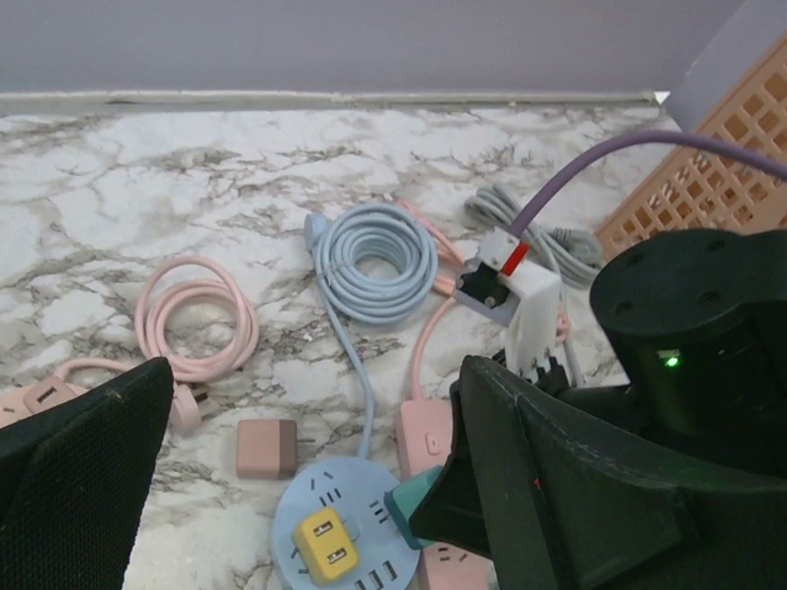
Looking at the round blue socket seen at x=343, y=482 and the teal plug seen at x=404, y=498, the one lying farther from the gripper's fingertips is the round blue socket.
In the image, the sideways direction toward the pink power strip seen at x=419, y=439 for the gripper is right.
